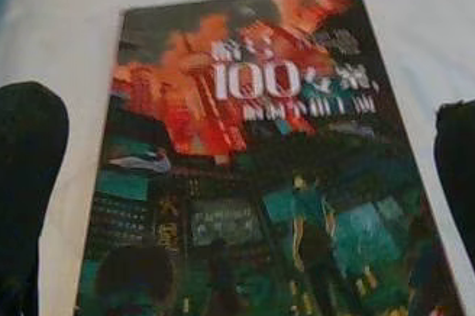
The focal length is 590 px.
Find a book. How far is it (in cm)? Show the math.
Position in the image: (262, 234)
Edge pixels: (96, 181), (420, 181)
Size in pixels = 420 − 96 = 324 px
Real size ≈ 14.8 cm
Distance from the camera = focal length × real size ÷ size in pixels = 590 × 14.8 ÷ 324 = 27.0 cm
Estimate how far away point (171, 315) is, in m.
0.231
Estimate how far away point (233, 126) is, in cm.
29.4
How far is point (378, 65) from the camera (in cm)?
31.8
